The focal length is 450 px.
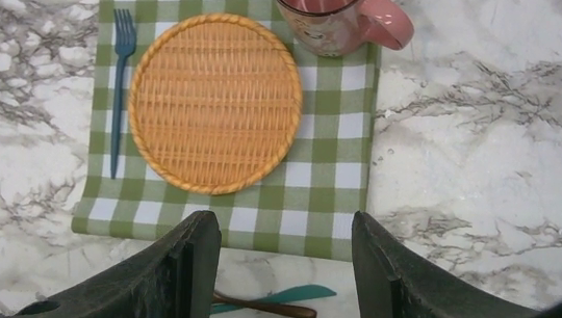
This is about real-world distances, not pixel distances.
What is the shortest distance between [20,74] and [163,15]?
18.3 centimetres

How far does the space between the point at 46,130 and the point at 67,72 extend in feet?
0.226

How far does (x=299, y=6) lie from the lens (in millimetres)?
447

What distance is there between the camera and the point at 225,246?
17.45 inches

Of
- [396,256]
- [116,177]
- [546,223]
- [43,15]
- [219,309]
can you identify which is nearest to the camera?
[396,256]

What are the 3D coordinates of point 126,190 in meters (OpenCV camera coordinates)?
(-0.162, 0.033, 0.480)

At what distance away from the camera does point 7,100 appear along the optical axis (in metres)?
0.522

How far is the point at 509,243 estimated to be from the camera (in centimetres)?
40.7

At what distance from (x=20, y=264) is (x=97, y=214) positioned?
12.4 cm

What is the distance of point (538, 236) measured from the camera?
0.403 meters

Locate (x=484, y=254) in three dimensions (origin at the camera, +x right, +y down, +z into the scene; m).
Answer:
(0.190, 0.089, 0.411)

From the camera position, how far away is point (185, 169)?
45.4 cm

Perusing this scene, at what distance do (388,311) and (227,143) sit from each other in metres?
0.379

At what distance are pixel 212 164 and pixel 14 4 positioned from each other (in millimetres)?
309

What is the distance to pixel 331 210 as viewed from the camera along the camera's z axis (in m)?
0.431

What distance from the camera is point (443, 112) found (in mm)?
425

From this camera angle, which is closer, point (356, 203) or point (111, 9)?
point (356, 203)

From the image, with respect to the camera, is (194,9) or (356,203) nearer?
(356,203)

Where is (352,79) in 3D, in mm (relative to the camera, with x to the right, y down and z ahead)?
(70, -77, 438)

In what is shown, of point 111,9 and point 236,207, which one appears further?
point 111,9

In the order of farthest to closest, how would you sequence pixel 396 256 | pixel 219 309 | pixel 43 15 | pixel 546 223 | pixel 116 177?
pixel 43 15, pixel 116 177, pixel 219 309, pixel 546 223, pixel 396 256

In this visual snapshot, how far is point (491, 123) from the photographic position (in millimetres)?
416

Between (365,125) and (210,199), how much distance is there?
171 mm
